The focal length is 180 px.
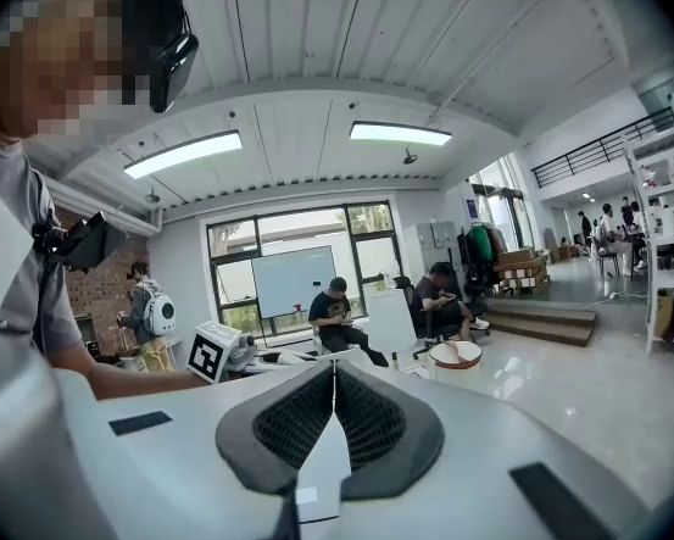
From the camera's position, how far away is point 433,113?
1559 millimetres

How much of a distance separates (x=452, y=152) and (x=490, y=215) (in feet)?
9.61

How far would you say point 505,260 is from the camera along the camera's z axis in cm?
285.8

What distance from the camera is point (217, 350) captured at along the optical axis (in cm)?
21.7

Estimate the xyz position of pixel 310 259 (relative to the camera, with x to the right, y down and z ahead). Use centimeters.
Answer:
(-39.5, -16.2, 269.4)

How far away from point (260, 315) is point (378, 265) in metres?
2.29

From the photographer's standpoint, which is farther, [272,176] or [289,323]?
[289,323]

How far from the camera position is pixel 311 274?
2680mm

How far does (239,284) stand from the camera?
303.2 centimetres

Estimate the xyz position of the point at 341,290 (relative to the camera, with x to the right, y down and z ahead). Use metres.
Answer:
(0.052, 0.219, 1.936)

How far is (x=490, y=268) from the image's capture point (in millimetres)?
3209

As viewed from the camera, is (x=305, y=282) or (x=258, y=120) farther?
(x=305, y=282)

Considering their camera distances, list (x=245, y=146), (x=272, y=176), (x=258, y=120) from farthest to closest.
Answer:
(x=272, y=176)
(x=245, y=146)
(x=258, y=120)

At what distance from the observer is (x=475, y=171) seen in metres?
2.62

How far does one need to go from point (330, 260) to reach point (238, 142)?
1916 millimetres

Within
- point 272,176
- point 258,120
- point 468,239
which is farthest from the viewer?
point 468,239

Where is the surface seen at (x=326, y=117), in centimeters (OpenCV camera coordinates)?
(-10.9, -161.8, 163.0)

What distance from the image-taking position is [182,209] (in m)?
2.51

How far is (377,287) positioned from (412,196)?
1973mm

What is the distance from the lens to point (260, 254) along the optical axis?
122.16 inches

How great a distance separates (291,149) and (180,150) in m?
1.30

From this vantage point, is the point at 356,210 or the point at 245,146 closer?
the point at 245,146

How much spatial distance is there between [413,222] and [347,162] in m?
1.73
